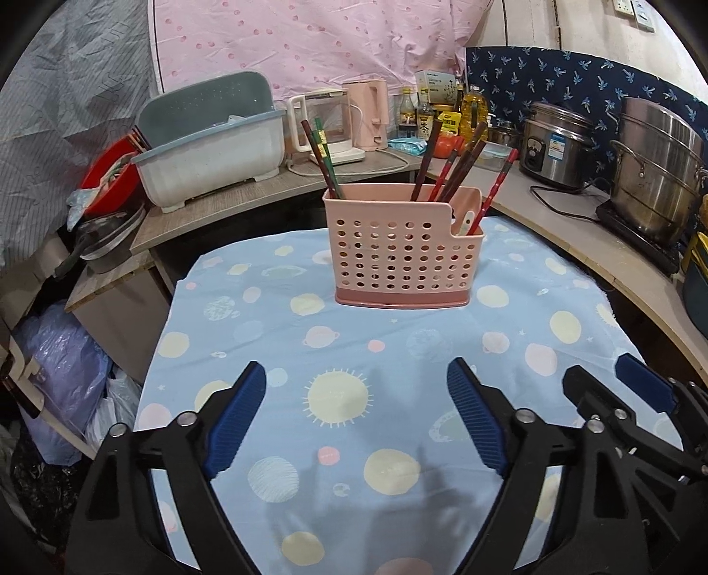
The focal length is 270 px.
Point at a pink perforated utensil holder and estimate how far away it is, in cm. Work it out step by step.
Position in the image: (399, 254)
Endpoints: (330, 246), (481, 246)
Span in the image = 481 − 330 = 151 px
Actual span ≈ 18.1 cm
Depth = focal length × actual span / span in the image = 270 × 18.1 / 151 = 32.4 cm
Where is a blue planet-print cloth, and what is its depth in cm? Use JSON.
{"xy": [357, 470], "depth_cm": 20.0}
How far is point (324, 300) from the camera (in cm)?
37.5
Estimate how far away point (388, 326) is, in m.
0.332
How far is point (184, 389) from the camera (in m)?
0.262
